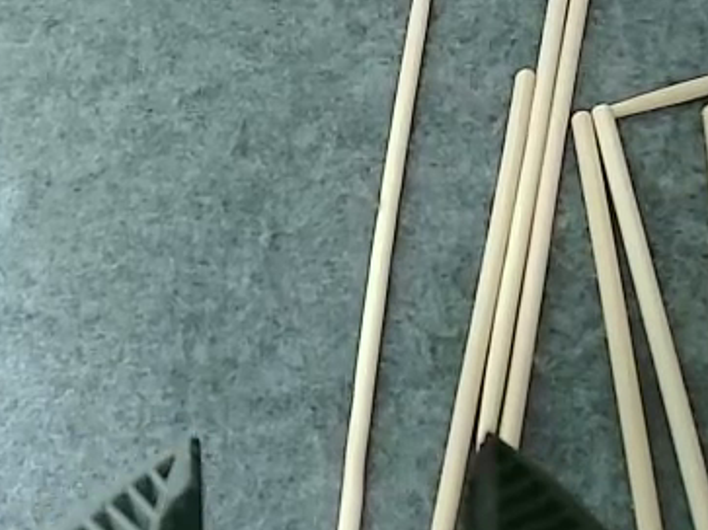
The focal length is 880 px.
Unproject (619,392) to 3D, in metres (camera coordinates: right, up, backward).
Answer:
(0.070, -0.034, -0.239)

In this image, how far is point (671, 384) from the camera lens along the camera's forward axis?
0.238 meters

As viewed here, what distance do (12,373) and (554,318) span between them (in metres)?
0.160

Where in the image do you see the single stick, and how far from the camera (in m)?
(385, 244), 0.259 m

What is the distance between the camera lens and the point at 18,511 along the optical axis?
0.799 feet

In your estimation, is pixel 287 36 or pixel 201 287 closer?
pixel 201 287

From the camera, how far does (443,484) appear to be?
0.768 ft

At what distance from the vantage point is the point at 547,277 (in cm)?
25.4

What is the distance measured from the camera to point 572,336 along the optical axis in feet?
0.813

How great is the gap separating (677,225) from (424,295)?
0.072 m

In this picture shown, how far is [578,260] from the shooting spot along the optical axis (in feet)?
0.836

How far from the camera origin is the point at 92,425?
0.250 meters

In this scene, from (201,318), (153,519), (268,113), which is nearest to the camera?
(153,519)

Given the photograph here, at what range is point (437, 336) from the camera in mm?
251

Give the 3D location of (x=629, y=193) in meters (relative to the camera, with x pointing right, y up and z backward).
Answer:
(0.076, 0.019, -0.256)

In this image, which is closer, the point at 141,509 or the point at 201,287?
the point at 141,509

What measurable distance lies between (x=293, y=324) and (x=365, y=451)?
4.2 cm

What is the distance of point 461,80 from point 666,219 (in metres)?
0.072
